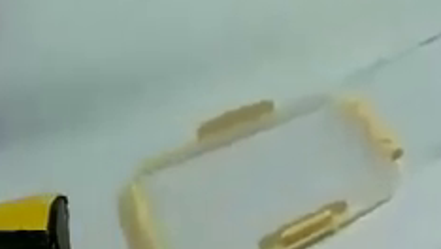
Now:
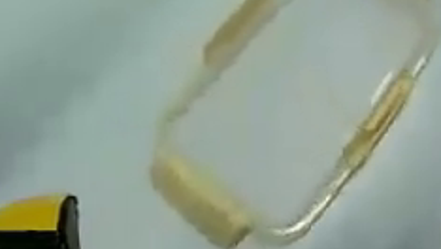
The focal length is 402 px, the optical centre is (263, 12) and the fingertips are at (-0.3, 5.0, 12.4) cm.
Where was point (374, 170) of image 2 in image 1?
out of view
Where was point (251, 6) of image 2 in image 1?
[247, 113]
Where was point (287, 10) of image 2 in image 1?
[279, 128]
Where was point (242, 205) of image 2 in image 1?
[167, 248]
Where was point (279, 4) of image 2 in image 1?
[277, 121]
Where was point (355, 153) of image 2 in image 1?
out of view
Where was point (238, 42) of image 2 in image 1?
[228, 136]
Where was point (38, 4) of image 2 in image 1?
[98, 40]
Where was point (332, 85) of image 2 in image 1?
[282, 195]
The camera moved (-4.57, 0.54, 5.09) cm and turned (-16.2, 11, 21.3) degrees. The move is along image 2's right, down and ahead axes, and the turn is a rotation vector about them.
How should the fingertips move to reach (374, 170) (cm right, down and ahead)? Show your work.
Same point in image 1: out of view, so can't triangulate
Depth ≈ 19.9 cm
Right of the camera ≈ 6.0 cm
Down from the camera ≈ 8.6 cm
From the fingertips = (right, down, depth) - fingertips = (6.0, 8.6, 19.9) - (-0.3, 5.0, 12.4) = (6.3, 3.6, 7.5) cm
Between the fingers? no
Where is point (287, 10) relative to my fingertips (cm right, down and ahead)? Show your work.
Same point in image 1: (279, 128)
Lens distortion: small
Corrected for the turn = (279, 128) rotated by (16.2, -11, -21.3) degrees = (223, 15)
Disparity in x = 223 - 287 = -64 px
Pixels from centre = 223 - 263 = -40 px
Depth = (focal length · move right - pixels from centre · move ahead) / disparity = (402 · (-4.57) - (-40) · 5.09) / (-64) = (-1837.14 - (-203.6)) / (-64) = -1633.54 / (-64) = 25.5 cm
Right of the camera = (x - centre x) · depth / focal length = (287 - 263) · 25.5 / 402 = 1.5 cm
Down from the camera = (y - centre y) · depth / focal length = (10 - 12) · 25.5 / 402 = -0.1 cm
From the fingertips = (right, down, depth) - fingertips = (1.5, -0.1, 25.5) - (-0.3, 5.0, 12.4) = (1.8, -5.1, 13.1) cm
Between the fingers? no
